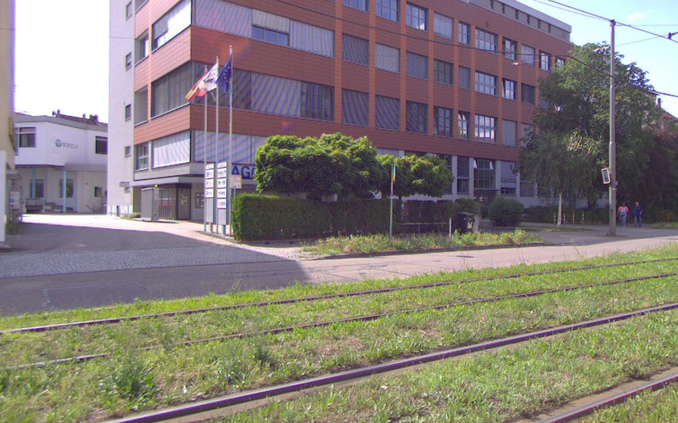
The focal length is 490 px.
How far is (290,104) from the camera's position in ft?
118

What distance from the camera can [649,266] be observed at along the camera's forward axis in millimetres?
10907

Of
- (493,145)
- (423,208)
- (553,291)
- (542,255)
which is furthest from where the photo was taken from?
(493,145)

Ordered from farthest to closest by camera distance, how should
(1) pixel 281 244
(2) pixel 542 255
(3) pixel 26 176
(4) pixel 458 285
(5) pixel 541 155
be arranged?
1. (3) pixel 26 176
2. (5) pixel 541 155
3. (1) pixel 281 244
4. (2) pixel 542 255
5. (4) pixel 458 285

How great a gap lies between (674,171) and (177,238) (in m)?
42.3

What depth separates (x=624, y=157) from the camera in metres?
35.5

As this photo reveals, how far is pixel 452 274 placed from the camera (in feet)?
32.1

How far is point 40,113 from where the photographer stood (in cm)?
5447

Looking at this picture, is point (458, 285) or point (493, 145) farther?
point (493, 145)

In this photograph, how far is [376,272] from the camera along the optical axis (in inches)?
429

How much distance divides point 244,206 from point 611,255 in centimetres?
1166

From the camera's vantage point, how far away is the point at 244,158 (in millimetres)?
33737

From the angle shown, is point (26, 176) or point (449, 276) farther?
point (26, 176)

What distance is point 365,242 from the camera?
53.2ft

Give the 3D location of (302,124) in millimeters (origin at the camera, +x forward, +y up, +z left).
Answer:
(36414, 6204, 2698)

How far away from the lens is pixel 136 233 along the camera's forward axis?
757 inches

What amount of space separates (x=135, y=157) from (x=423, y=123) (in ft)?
82.3

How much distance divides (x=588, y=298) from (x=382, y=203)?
14.2 metres

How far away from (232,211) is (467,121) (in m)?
35.9

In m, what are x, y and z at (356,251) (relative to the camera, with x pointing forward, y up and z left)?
(15.62, -1.21, -0.54)

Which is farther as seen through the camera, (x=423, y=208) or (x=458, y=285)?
(x=423, y=208)

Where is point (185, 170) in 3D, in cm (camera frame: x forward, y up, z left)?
(3172, 257, 984)

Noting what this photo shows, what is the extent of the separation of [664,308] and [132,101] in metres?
41.4
